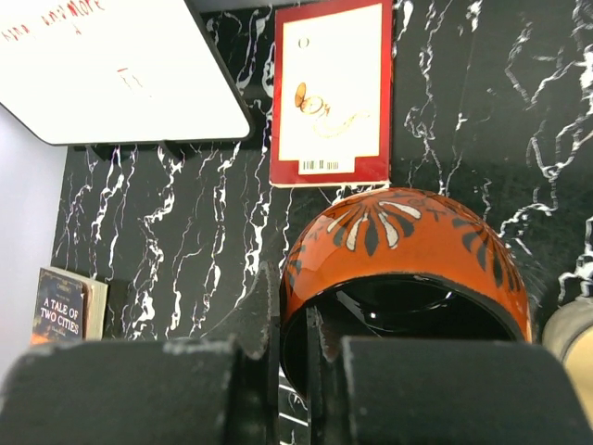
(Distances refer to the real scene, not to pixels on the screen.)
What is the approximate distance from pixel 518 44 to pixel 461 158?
0.366 ft

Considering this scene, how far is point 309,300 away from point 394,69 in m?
0.335

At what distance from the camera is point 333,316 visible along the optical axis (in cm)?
9.0

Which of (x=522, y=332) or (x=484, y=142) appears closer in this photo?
(x=522, y=332)

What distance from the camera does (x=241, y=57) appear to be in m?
0.453

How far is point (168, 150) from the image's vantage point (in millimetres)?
474

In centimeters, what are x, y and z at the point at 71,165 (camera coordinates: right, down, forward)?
(-37.7, -10.1, 59.3)

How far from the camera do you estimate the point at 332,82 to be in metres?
0.380

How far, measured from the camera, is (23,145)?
0.574 metres

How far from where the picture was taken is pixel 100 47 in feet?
1.224

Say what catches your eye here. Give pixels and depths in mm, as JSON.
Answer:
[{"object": "squat orange-red ceramic cup", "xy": [409, 241], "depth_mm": 102}]

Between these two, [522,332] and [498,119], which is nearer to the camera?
[522,332]

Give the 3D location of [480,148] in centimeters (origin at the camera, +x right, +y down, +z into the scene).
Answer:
(16.6, -7.2, 33.3)

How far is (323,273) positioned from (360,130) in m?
0.288

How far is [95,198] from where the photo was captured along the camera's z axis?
562mm

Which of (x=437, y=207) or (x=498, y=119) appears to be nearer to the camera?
(x=437, y=207)

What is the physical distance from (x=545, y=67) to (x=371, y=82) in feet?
0.497

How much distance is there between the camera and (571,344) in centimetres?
23.4
